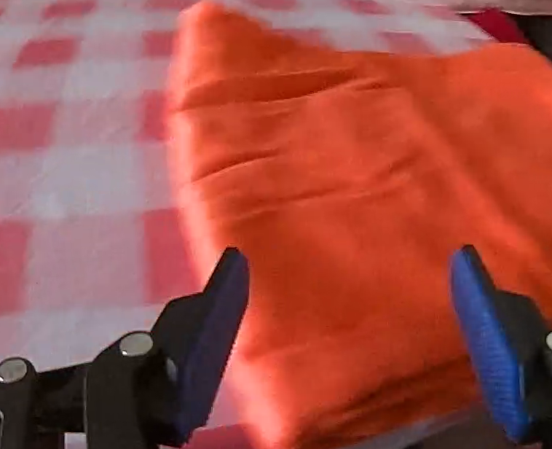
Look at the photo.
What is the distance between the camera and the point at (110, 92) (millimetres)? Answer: I'd estimate 292 mm.
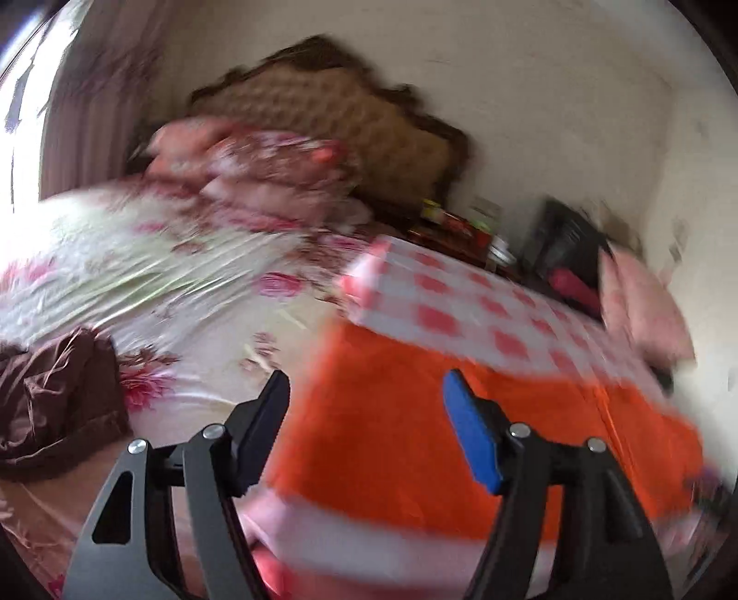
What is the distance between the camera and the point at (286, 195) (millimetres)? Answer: I'd estimate 1115 mm.
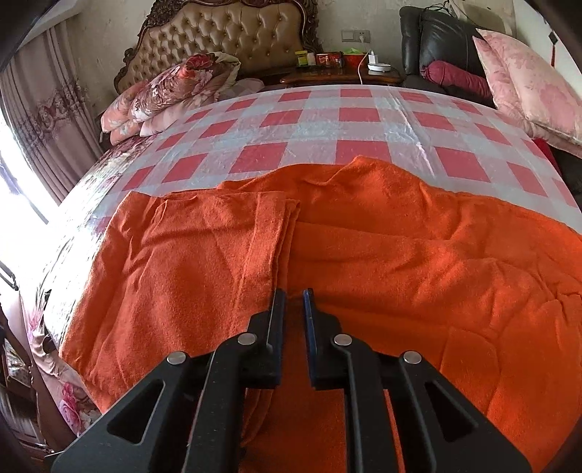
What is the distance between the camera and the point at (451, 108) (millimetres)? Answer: I'd estimate 266 mm.
